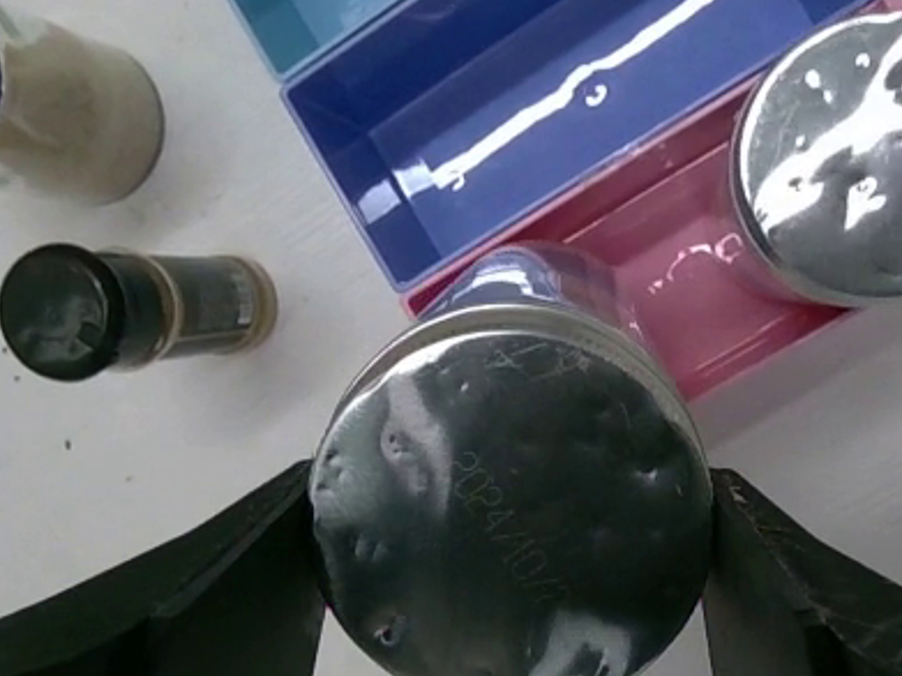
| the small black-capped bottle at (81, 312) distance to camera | 0.26m |
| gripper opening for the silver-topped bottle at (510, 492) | 0.06m |
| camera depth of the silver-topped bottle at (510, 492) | 0.12m |
